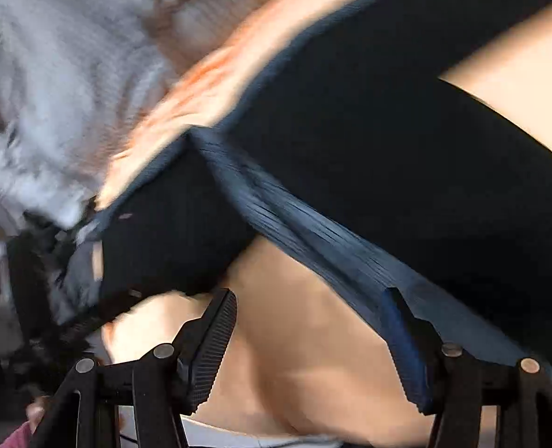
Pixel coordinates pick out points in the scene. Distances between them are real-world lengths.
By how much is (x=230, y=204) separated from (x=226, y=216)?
0.042ft

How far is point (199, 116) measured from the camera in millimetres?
367

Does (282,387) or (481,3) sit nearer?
(481,3)

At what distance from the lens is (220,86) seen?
347 mm

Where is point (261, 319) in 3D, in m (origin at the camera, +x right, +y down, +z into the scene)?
(-0.014, 0.083, 0.243)

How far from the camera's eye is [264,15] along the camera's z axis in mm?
301

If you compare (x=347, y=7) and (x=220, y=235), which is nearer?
(x=347, y=7)

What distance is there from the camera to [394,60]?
176mm

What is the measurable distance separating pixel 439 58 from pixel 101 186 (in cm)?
68.1

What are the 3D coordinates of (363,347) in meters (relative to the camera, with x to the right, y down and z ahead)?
(0.058, 0.086, 0.179)

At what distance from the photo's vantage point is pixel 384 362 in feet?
0.56

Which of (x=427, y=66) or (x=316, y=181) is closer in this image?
(x=427, y=66)

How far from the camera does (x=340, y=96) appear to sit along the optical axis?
0.673 ft

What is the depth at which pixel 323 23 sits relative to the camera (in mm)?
224

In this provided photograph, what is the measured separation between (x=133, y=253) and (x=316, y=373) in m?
0.32

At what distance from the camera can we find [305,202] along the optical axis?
0.22m

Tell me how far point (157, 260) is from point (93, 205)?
16.07 inches
